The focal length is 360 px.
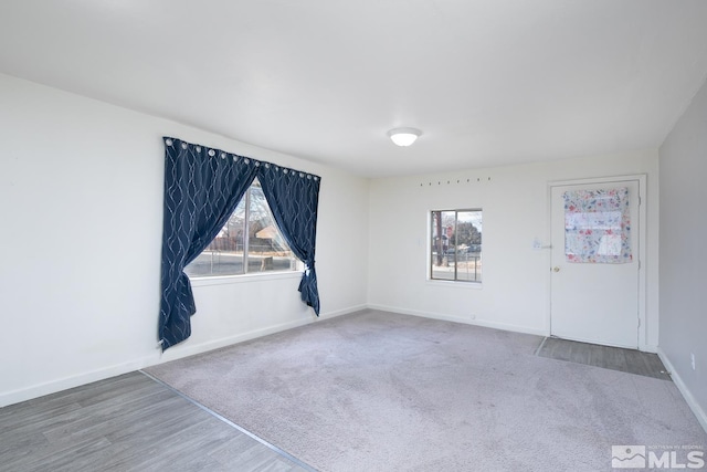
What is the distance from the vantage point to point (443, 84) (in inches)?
103

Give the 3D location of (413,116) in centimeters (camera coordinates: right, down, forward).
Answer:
(56, -110, 329)

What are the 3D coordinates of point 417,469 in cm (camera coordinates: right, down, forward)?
(36, 132, 201)

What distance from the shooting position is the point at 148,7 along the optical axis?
1.84m

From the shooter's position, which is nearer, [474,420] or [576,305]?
[474,420]

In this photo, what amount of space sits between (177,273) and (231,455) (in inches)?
82.2

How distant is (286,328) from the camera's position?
16.3ft

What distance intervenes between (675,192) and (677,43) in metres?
1.83

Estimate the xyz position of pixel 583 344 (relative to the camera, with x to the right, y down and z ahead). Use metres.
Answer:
(2.92, 1.37, 4.50)

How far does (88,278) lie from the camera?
10.1ft

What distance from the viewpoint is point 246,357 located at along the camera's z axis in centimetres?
380

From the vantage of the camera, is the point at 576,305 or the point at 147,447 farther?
the point at 576,305

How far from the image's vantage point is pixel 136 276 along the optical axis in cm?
340

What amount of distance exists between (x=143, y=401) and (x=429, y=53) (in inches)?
128

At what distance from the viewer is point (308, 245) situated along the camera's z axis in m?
5.22

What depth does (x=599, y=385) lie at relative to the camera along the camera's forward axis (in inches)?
126

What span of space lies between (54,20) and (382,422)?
3.18 m

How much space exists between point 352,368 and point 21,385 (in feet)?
8.79

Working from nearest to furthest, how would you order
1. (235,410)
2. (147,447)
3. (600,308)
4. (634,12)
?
(634,12)
(147,447)
(235,410)
(600,308)

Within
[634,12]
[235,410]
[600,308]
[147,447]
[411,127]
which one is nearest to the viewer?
[634,12]

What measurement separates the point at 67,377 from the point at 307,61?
10.4 feet

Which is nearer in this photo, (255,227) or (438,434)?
(438,434)

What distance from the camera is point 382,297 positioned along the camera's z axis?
646cm
